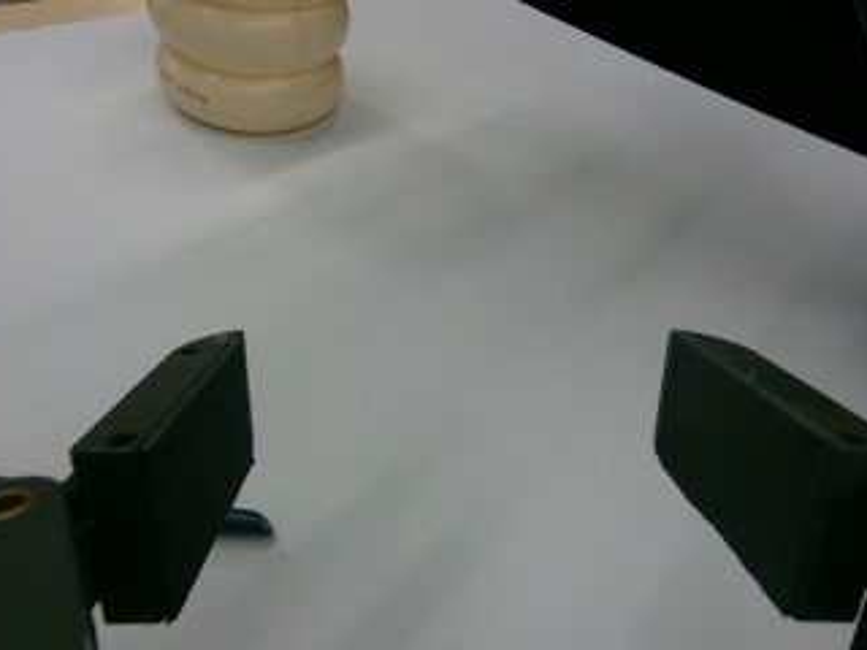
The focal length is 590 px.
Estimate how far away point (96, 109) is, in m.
0.311
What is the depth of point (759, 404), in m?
0.079
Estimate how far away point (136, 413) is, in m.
0.075
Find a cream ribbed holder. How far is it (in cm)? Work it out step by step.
Location: (247, 50)
Opposite edges: (158, 66), (340, 66)
Apparent size = 340 − 158 = 182 px
True size ≈ 9.4 cm
Distance = focal length × true size ÷ apparent size = 590 × 9.4 ÷ 182 = 30.5 cm
